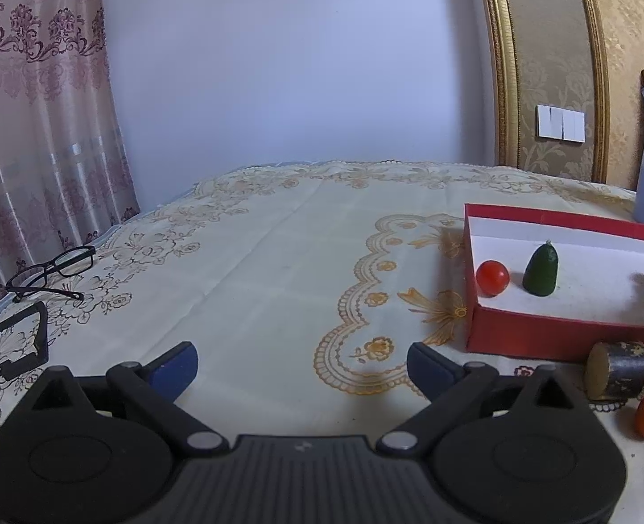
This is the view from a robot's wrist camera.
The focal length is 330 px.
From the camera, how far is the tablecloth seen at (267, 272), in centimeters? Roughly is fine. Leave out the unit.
30

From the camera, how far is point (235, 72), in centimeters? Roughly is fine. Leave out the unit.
87

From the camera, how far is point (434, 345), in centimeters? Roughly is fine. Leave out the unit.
20

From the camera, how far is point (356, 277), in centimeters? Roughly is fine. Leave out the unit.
28

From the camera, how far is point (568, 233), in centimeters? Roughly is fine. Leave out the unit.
29

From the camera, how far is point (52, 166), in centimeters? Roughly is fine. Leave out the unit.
75

